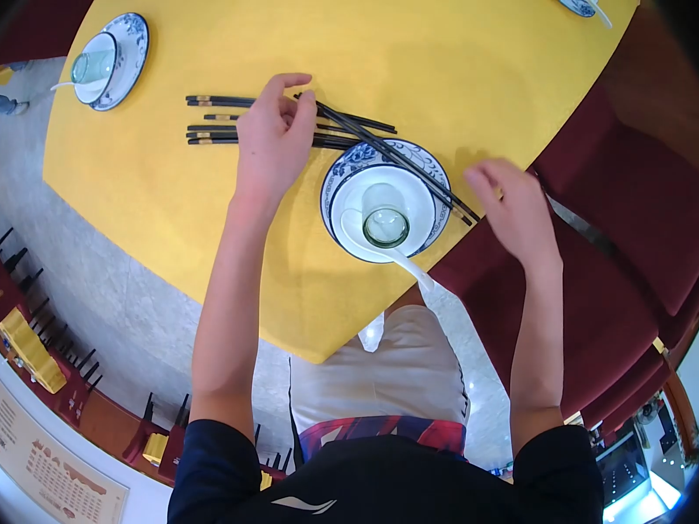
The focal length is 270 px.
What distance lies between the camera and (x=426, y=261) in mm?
385

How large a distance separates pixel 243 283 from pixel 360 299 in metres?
0.218

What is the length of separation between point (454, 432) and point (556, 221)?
1.914 feet

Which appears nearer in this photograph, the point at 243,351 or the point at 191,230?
the point at 243,351

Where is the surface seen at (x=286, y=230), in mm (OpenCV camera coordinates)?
(-86, -44, 363)

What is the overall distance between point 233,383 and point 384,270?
0.855ft

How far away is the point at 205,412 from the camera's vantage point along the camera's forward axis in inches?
9.01

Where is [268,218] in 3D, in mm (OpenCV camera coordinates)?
(-78, -42, 249)

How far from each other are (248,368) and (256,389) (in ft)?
6.507

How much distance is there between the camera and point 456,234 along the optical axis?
367 millimetres

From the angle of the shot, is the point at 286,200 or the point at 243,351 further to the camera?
the point at 286,200

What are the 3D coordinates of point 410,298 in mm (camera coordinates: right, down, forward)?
(163, 95, 694)

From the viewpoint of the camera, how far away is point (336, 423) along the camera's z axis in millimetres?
437

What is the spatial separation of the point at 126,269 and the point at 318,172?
1658mm

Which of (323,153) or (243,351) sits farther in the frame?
(323,153)

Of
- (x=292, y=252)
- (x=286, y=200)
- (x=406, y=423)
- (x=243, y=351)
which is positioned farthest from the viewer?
(x=406, y=423)

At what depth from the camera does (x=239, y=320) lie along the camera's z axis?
10.07 inches

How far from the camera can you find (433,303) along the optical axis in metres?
1.416

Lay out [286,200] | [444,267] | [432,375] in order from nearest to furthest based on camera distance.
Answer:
[286,200], [432,375], [444,267]

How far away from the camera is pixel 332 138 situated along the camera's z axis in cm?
29.5

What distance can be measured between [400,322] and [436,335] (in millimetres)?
96

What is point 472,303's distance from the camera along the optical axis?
2.453 feet

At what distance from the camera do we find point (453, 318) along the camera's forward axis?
58.41 inches
